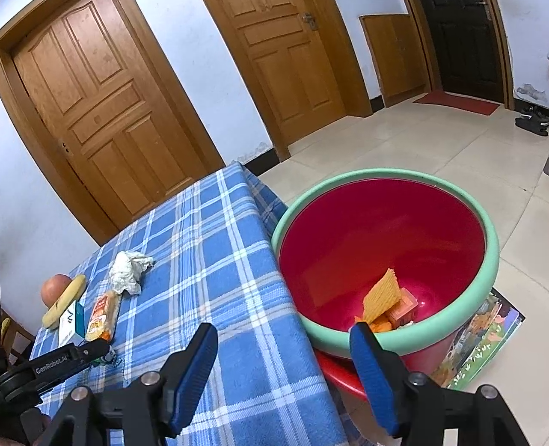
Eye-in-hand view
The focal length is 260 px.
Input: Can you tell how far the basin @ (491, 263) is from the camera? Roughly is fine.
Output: Estimated at 6 inches.
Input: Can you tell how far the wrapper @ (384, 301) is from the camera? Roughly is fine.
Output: Estimated at 15 inches.
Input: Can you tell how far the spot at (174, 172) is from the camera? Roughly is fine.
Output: Estimated at 69 inches.
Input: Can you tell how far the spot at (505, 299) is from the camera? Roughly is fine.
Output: Estimated at 13 inches.
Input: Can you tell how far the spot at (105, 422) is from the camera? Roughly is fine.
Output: Estimated at 2 inches.
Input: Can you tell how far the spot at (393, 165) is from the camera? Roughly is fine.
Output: Estimated at 52 inches.
